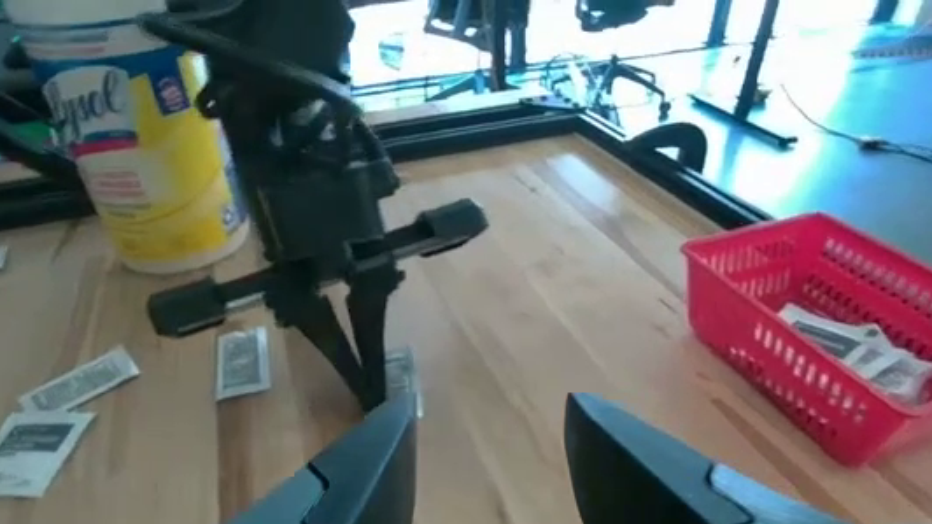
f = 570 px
> Give me the fingertip distance to the tall white wipes cylinder at pixel [146, 149].
Straight-line range from the fingertips to the tall white wipes cylinder at pixel [146, 149]: 37.4cm.
